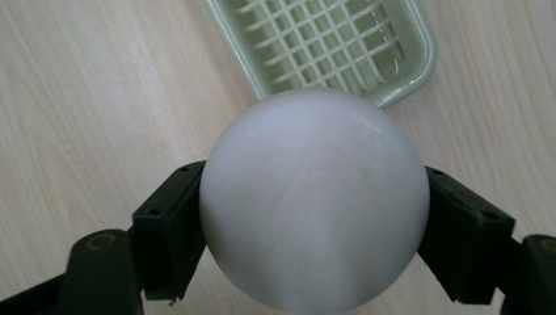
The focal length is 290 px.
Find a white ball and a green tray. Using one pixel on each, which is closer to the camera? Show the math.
White ball: pixel (315, 184), depth ~ 6.8 cm
Green tray: pixel (354, 46), depth ~ 14.7 cm
Depths: 6.8 < 14.7
Closer: white ball
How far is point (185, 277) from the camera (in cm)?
7.5
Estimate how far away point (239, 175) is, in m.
0.07
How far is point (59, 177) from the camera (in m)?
0.17
